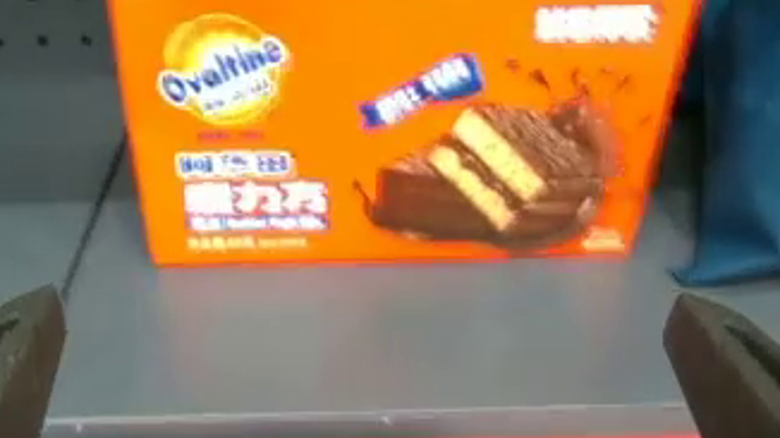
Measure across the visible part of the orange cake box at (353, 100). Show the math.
True size ≈ 17.7 cm
Opposite edges: (125, 106), (673, 94)
Apparent size = sqrt((673 - 125)^2 + (106 - 94)^2) = 548 px
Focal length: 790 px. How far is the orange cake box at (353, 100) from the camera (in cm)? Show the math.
Distance = focal length * true size / apparent size = 790 * 17.7 / 548 = 25.5 cm
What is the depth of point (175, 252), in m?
0.287
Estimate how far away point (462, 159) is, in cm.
26.4
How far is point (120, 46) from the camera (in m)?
0.246
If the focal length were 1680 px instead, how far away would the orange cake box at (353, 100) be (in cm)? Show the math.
Distance = focal length * true size / apparent size = 1680 * 17.7 / 548 = 54.3 cm
